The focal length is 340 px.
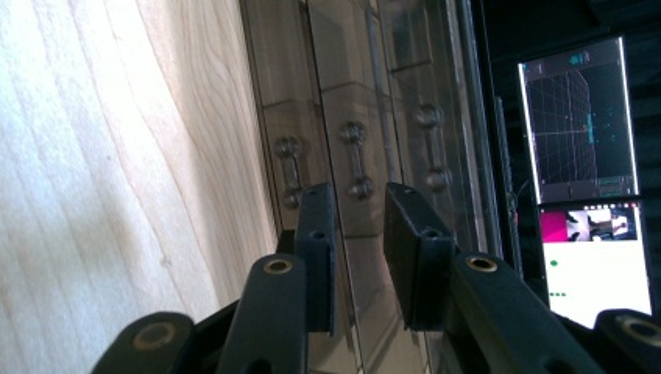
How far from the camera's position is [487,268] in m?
0.068

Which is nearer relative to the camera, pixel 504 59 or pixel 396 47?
pixel 396 47

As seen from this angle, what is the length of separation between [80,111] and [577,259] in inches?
67.60

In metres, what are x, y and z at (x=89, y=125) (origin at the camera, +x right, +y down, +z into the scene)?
(-0.075, -0.019, 0.105)

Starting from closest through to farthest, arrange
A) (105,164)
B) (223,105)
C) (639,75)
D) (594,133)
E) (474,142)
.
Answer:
(105,164) < (474,142) < (223,105) < (594,133) < (639,75)

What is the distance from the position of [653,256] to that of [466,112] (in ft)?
5.694

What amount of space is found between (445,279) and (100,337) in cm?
10.2

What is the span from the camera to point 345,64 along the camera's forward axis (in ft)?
0.508

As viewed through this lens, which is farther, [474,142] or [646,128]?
[646,128]

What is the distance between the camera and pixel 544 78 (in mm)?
1331

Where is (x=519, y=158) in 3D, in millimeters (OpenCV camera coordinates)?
(798, -120, 1416)

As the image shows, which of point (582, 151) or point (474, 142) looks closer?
point (474, 142)

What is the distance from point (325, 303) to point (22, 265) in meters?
0.079

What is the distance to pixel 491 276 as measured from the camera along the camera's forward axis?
0.064 meters

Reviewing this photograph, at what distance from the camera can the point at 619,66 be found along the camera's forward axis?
123.2 centimetres

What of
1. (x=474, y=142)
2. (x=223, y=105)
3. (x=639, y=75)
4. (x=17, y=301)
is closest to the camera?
(x=17, y=301)

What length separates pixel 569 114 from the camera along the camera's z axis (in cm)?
131.8

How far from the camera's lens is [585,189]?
1335 mm

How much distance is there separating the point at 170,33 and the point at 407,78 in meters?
0.099

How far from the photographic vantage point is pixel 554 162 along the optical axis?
1.362m

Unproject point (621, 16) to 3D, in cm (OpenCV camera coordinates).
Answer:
(118.8, -69.6, 137.6)

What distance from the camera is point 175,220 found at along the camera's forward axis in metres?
0.129

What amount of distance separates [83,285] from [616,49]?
1.673m
